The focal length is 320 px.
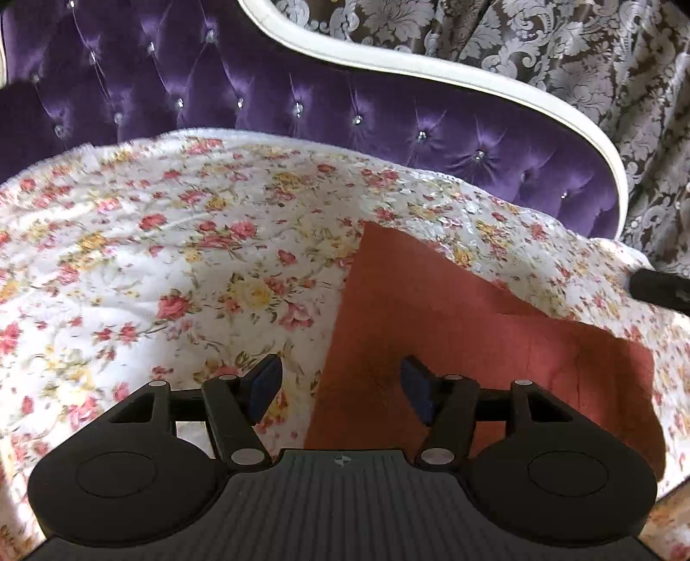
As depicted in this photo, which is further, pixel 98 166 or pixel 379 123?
pixel 379 123

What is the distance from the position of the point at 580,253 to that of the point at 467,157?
0.248 metres

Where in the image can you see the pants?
[453, 328]

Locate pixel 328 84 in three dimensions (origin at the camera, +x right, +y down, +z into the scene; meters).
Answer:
(-0.020, -0.311, 0.422)

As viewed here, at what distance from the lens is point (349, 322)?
0.688ft

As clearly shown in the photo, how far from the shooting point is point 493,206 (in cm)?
43.6

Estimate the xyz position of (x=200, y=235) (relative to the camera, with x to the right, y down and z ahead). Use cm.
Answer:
(-12.2, -4.5, 25.6)

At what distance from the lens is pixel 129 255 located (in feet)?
0.723

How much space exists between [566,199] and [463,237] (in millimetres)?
320

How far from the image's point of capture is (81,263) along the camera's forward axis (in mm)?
203

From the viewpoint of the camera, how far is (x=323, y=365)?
197 mm

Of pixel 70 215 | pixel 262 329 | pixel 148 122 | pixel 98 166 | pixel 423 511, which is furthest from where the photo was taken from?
pixel 148 122

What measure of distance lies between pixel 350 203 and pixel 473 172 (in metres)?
0.256

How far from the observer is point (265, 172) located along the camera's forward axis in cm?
35.9

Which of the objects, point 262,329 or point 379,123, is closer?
point 262,329

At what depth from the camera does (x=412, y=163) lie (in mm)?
472

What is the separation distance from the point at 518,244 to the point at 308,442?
357mm

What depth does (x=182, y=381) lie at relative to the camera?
16.7 centimetres
